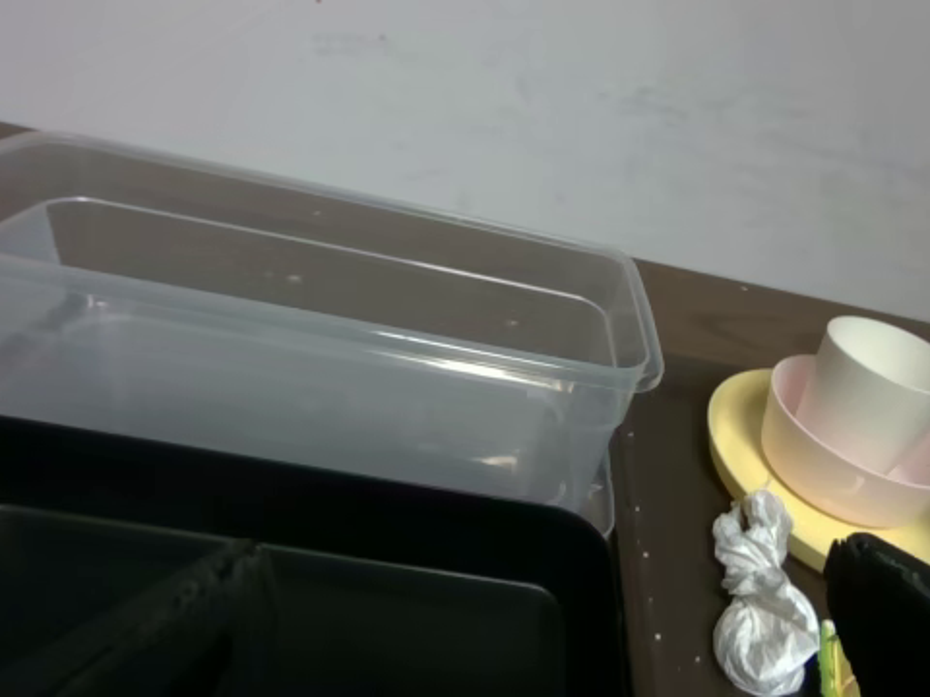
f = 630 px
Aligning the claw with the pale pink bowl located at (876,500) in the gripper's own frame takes 17.6cm right and 14.8cm down.
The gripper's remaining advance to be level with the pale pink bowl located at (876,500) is 19.6cm.
